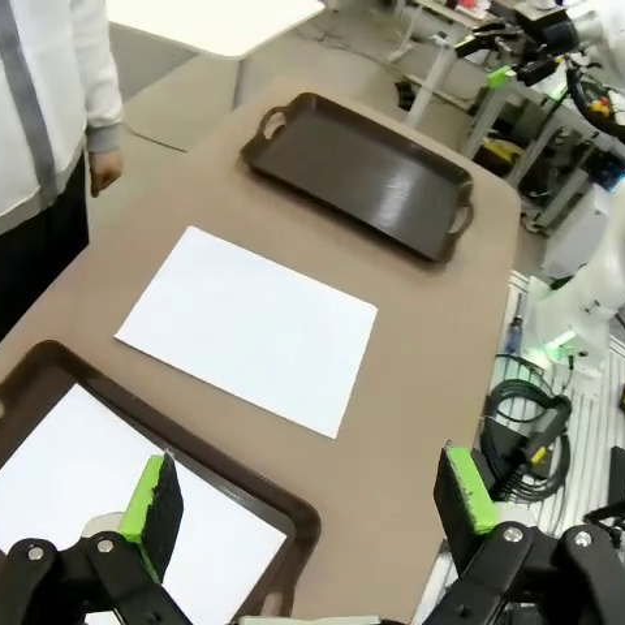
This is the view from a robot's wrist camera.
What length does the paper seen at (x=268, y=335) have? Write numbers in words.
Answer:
Thirty centimetres.
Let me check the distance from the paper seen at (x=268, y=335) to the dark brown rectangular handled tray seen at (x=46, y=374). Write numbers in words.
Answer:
Twenty-nine centimetres.
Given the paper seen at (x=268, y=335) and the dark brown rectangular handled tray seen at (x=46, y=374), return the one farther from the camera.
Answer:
The paper.
